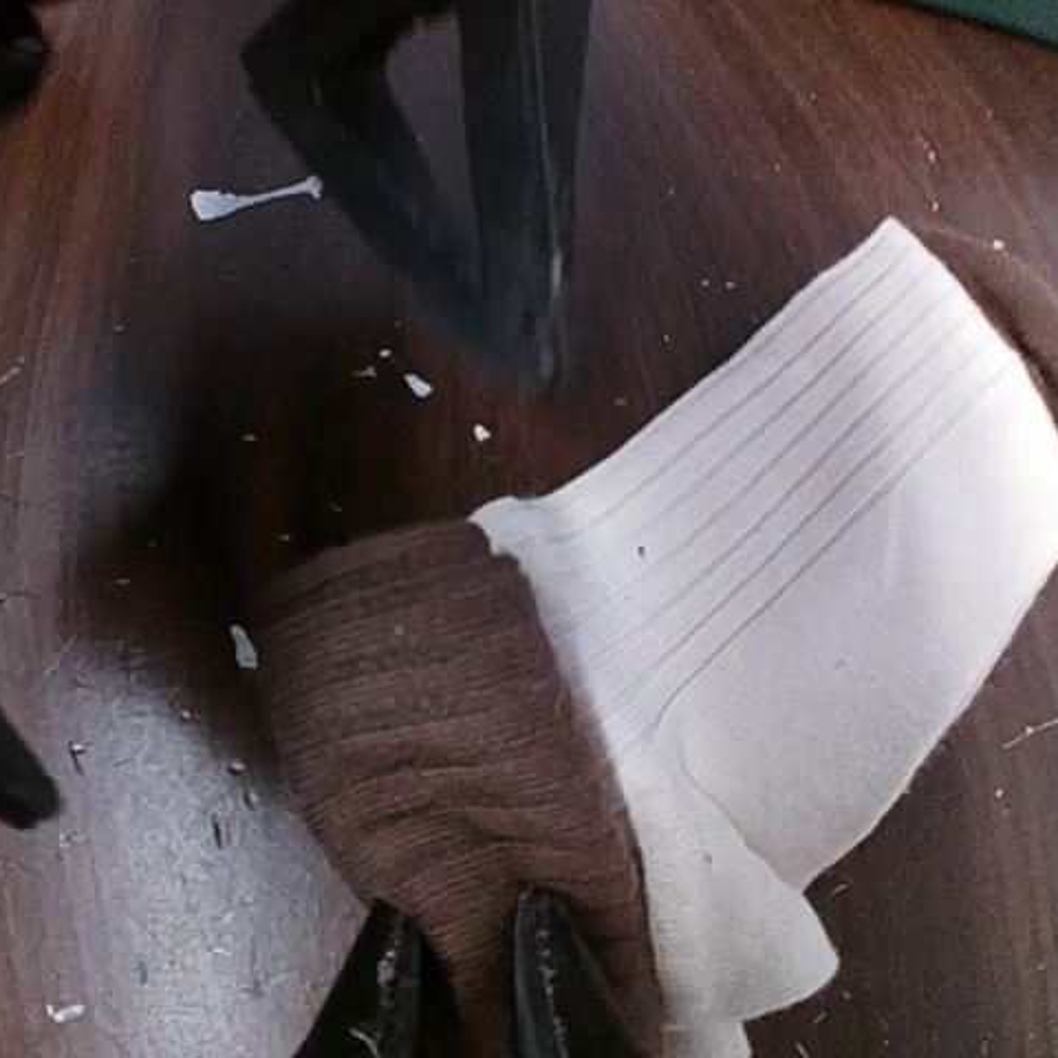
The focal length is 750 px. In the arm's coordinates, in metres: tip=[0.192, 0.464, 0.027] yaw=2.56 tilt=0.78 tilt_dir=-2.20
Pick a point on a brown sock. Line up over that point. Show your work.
Brown sock: pixel (444, 765)
Going straight down, the gripper lands at: (468, 925)
Gap right in the image ≈ -0.003 m
Gap up in the image ≈ 0.023 m
Image right, in the arm's axes = (cos(yaw), sin(yaw)) = (cos(2.56), sin(2.56)) = (-0.836, 0.549)
Image up, in the arm's axes = (-sin(yaw), cos(yaw)) = (-0.549, -0.836)
Move = gap right · image right + gap up · image up = -0.003 · (-0.836, 0.549) + 0.023 · (-0.549, -0.836) = (-0.010, -0.021) m
Target = tip + move = (0.192, 0.464) + (-0.010, -0.021) = (0.182, 0.443) m
Length of the move = √((-0.010)² + (-0.021)²) = 0.023 m
Lined up to begin with (within 0.02 m)? 0.023 ≥ 0.02, so no
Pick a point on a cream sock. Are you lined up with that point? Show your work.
Cream sock: pixel (787, 583)
Going straight down, the gripper lands at: (468, 925)
Gap right in the image ≈ 0.058 m
Gap up in the image ≈ 0.051 m
Image right, in the arm's axes = (cos(yaw), sin(yaw)) = (cos(2.56), sin(2.56)) = (-0.836, 0.549)
Image up, in the arm's axes = (-sin(yaw), cos(yaw)) = (-0.549, -0.836)
Move = gap right · image right + gap up · image up = 0.058 · (-0.836, 0.549) + 0.051 · (-0.549, -0.836) = (-0.076, -0.011) m
Target = tip + move = (0.192, 0.464) + (-0.076, -0.011) = (0.116, 0.453) m
Length of the move = √((-0.076)² + (-0.011)²) = 0.077 m
Lined up (within 0.02 m)? 0.077 ≥ 0.02, so no
